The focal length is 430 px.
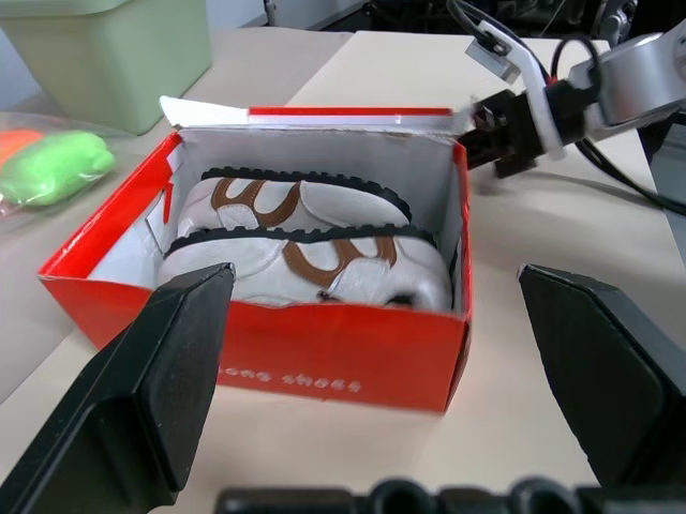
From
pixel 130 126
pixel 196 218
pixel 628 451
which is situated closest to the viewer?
pixel 628 451

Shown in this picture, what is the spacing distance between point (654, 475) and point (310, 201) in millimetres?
214

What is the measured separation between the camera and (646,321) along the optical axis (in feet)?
0.224

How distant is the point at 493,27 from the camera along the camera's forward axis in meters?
0.283

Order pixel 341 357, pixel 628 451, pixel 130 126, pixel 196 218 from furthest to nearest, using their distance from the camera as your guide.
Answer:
pixel 130 126 → pixel 196 218 → pixel 341 357 → pixel 628 451

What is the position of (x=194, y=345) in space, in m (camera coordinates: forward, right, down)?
(0.077, -0.027, 0.016)

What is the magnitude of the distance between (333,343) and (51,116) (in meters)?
0.471

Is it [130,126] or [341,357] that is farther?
[130,126]

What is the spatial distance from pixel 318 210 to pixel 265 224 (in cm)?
3.3

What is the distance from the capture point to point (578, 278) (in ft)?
0.270

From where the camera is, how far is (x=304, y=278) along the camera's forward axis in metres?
0.204

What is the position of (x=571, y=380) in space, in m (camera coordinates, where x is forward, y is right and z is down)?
(0.081, 0.044, 0.024)

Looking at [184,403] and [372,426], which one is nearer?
[184,403]

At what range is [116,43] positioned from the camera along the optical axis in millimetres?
397

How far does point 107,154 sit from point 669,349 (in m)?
0.435

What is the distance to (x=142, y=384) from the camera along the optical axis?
5.9 cm

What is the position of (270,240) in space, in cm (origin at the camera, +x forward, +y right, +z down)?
(22.2, -3.8, -0.9)

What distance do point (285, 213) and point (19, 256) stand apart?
0.756ft

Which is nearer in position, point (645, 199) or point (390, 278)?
point (390, 278)

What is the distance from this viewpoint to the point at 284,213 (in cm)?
25.5

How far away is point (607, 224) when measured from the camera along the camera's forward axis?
31.1 centimetres

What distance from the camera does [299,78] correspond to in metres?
0.561

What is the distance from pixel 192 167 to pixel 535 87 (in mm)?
243
